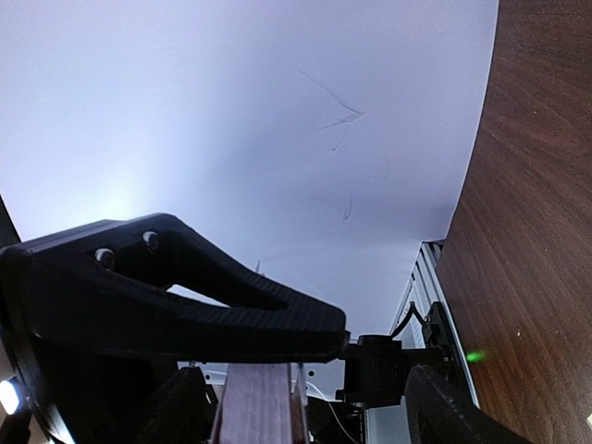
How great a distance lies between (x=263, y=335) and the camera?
6.5cm

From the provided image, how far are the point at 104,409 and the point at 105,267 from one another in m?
0.05

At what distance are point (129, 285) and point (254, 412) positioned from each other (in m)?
0.04

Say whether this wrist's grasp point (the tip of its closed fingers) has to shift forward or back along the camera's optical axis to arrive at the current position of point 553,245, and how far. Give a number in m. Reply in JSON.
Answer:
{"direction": "forward", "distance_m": 0.103}

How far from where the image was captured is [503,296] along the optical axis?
0.26 m

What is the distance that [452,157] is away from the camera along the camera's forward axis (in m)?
0.42

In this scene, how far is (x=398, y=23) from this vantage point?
322mm

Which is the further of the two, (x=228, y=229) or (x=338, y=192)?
(x=228, y=229)

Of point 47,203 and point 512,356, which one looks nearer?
point 512,356

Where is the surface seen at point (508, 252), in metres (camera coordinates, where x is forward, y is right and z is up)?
(0.263, 0.206, -0.033)

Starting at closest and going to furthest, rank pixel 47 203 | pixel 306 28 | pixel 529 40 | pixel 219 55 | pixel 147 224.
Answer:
pixel 147 224 → pixel 529 40 → pixel 306 28 → pixel 219 55 → pixel 47 203

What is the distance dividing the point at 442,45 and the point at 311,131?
21.3cm

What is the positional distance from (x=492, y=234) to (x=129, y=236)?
0.33 m

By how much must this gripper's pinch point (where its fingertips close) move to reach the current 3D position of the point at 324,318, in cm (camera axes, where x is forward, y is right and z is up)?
(-1.8, 0.4, 3.0)

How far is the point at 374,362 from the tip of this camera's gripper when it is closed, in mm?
268

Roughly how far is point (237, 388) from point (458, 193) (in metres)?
0.48

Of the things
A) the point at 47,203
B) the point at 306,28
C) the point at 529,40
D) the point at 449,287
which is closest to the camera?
the point at 529,40

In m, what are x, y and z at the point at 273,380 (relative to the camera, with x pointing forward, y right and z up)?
(0.066, -0.006, -0.037)

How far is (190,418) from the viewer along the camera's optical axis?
0.245 ft

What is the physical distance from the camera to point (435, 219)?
1.597 ft

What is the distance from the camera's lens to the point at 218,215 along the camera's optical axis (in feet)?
1.65

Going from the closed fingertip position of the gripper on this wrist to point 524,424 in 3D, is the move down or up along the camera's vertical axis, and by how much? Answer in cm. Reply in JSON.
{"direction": "down", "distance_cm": 12.4}

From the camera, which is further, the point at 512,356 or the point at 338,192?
the point at 338,192

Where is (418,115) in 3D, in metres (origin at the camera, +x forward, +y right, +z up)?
(0.390, 0.160, 0.142)

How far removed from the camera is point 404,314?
0.57 metres

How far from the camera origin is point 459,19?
29.9 centimetres

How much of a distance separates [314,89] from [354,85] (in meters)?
0.05
